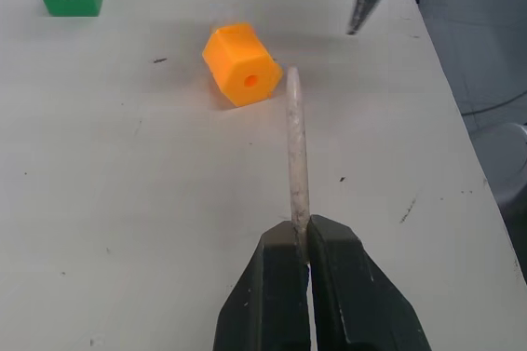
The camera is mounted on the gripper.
### I want to know how far the yellow-orange block is from the camera.
Options: 54.6 centimetres | 16.6 centimetres | 30.1 centimetres | 99.1 centimetres
16.6 centimetres

### The yellow-orange block — how wide is it in reality?
Options: 2.7 centimetres | 0.9 centimetres | 1.5 centimetres | 0.5 centimetres
2.7 centimetres

